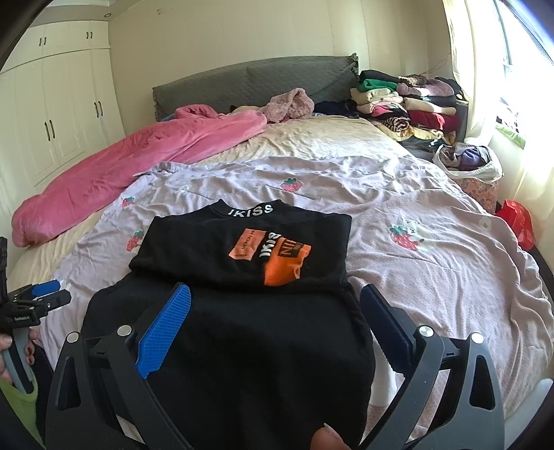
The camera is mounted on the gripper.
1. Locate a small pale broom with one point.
There isn't a small pale broom in this view.
2. How far is the pink blanket at (139,166) from where the picture was taken?
77.1 cm, roughly.
3. Locate a black shirt and estimate the distance from the camera (centimetres).
(242,294), 27.8 cm
4. Is there a grey headboard in this image?
Yes
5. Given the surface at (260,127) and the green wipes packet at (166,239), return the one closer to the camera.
This image doesn't seem to have a green wipes packet in it.
